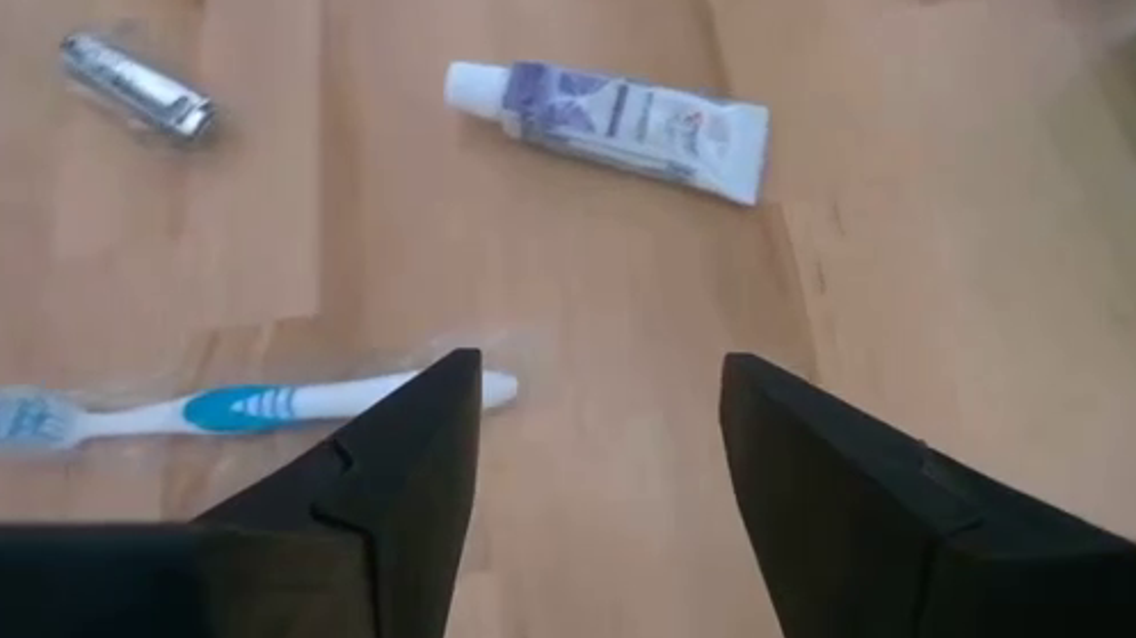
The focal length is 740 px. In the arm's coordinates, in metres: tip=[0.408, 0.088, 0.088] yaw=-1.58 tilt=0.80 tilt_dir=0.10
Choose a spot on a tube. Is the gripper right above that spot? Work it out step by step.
Tube: at (609, 126)
Where the gripper would land: (627, 476)
Error right in the image ≈ -0.001 m
Error up in the image ≈ 0.100 m
Image right, in the arm's axes = (cos(yaw), sin(yaw)) = (cos(-1.58), sin(-1.58)) = (-0.009, -1.000)
Image up, in the arm's axes = (-sin(yaw), cos(yaw)) = (1.000, -0.009)
Move = error right · image right + error up · image up = -0.001 · (-0.009, -1.000) + 0.100 · (1.000, -0.009) = (0.100, 0.000) m
Goal = tip + move = (0.408, 0.088) + (0.100, 0.000) = (0.508, 0.088) m
Distance to move = √(0.100² + 0.000²) = 0.100 m
Lined up (within 0.02 m)? 0.100 ≥ 0.02, so no
